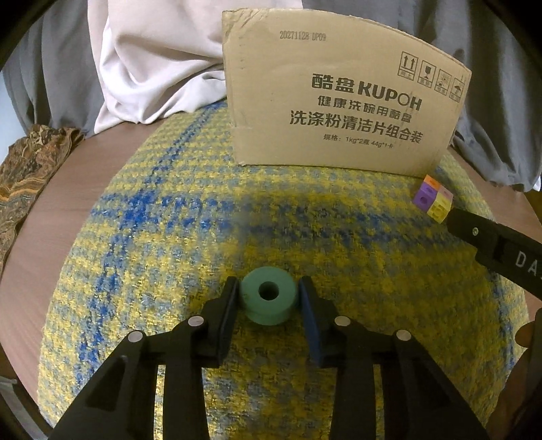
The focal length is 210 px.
Please report the distance between the lens and the surface at [419, 290]. (in cm) Answer in JSON.
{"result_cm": 11.9}

How far away from the viewer does the surface at [380, 195] sit, in cm? Answer in JSON.
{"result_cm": 17.8}

What's the depth to the surface at [161, 326], in cm? Answer in JSON.
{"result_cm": 11.0}

At what distance from the camera does the surface at [293, 238] appear, in cm? Answer in JSON.
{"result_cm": 15.0}

Please tell me the depth of the surface at [256, 337] as seen from the camera. (in cm) Answer in JSON.
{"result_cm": 10.8}

